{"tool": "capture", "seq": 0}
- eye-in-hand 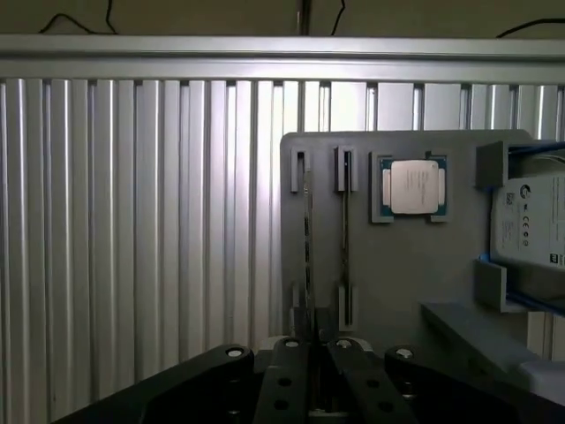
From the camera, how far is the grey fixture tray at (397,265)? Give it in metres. Around 0.289m.
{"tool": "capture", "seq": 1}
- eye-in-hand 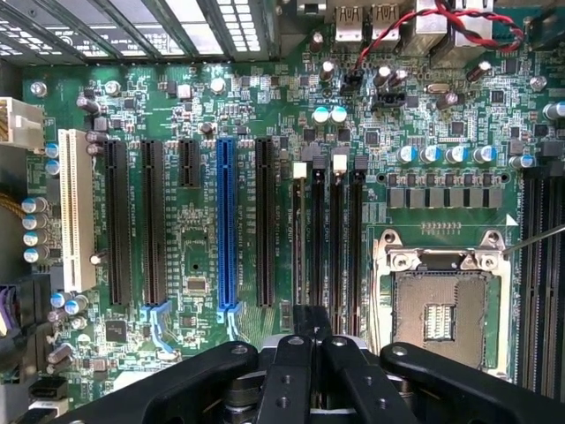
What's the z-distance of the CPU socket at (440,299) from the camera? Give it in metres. Roughly 0.189m.
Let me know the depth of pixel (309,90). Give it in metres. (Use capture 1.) Its depth is about 0.187m.
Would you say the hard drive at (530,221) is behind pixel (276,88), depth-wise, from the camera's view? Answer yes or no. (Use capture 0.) no
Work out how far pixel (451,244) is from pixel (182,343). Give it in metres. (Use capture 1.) Around 0.160m.
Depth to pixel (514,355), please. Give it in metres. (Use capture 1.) Maybe 0.191m.
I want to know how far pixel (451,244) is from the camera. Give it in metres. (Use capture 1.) Maybe 0.188m.
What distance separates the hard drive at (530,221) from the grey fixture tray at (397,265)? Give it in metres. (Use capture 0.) Roughly 0.099m.
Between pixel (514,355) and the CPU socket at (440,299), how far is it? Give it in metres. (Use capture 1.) roughly 0.053m
